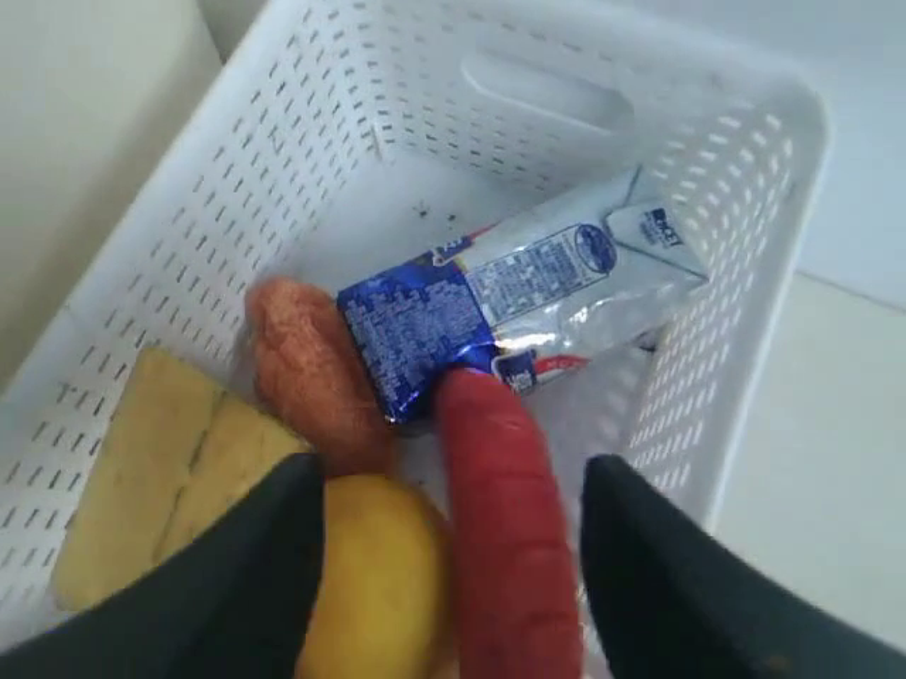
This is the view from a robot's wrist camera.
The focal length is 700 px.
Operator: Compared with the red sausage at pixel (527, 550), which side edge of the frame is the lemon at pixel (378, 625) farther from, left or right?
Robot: right
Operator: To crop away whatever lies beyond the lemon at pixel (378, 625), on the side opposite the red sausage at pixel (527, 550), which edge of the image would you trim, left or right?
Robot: left
